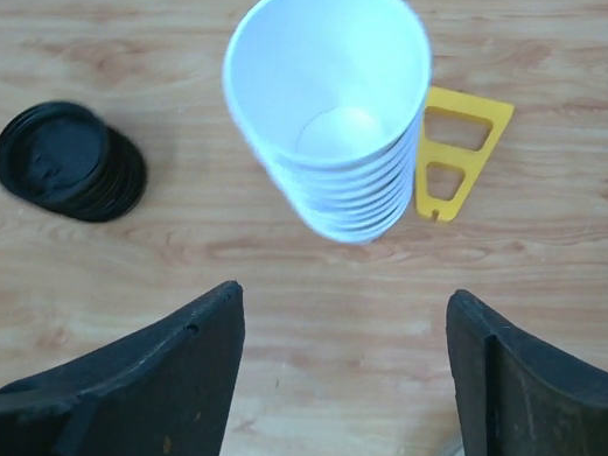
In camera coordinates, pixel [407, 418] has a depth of 428 millimetres.
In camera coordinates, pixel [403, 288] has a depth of 450 millimetres.
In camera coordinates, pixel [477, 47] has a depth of 484 millimetres.
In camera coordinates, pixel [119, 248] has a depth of 499 millimetres.
